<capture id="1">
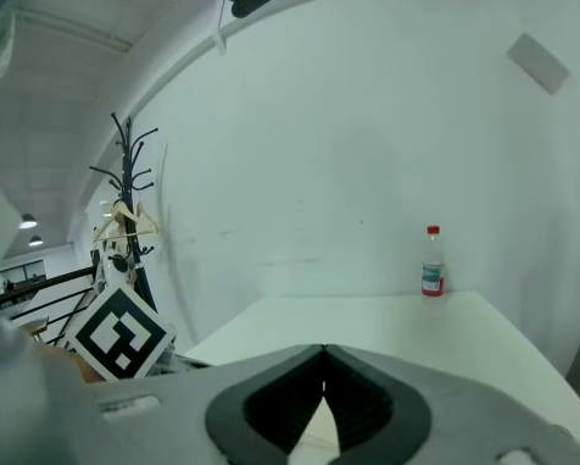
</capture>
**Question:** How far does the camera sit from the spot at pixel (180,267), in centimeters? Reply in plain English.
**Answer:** It's about 105.2cm away.

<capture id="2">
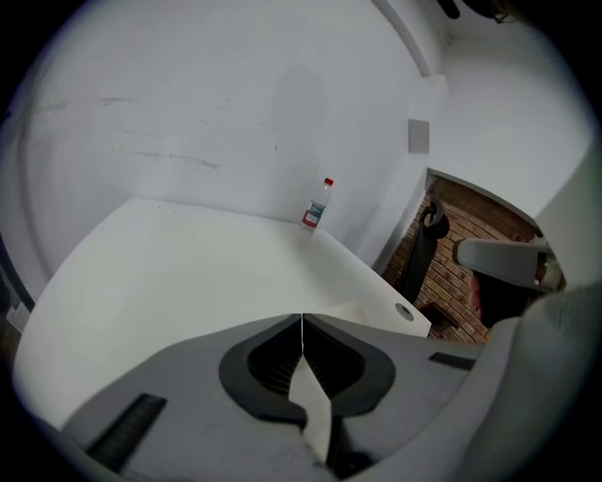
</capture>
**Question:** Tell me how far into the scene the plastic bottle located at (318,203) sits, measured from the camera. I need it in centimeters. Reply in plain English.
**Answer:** About 52.1cm from the camera.

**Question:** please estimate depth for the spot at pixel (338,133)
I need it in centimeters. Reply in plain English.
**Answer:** That's 50.8cm.

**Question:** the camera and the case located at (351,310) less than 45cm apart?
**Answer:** Yes

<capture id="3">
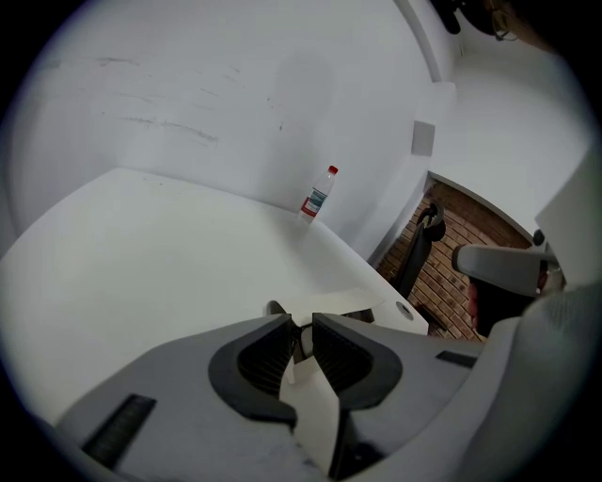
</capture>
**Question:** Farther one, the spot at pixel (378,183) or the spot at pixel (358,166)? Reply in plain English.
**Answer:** The spot at pixel (378,183) is more distant.

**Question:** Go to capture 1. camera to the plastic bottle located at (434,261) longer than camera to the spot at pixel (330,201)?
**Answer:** No

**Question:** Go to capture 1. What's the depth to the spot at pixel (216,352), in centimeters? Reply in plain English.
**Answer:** Roughly 42.2cm.

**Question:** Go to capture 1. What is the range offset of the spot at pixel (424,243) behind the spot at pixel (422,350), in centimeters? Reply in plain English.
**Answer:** Roughly 21.7cm farther from the camera.

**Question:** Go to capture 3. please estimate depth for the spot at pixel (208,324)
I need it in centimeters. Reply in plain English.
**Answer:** 11.0cm.

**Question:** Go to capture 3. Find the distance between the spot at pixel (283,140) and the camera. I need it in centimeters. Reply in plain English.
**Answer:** It's 41.3cm away.

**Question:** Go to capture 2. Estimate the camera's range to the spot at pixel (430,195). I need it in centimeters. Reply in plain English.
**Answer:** Looks like 82.6cm.

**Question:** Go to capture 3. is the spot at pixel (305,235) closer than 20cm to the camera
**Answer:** No

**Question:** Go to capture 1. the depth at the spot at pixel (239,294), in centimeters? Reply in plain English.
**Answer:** Somewhere near 84.2cm.

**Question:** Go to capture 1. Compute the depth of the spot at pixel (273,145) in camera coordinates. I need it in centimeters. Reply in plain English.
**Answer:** That's 69.9cm.

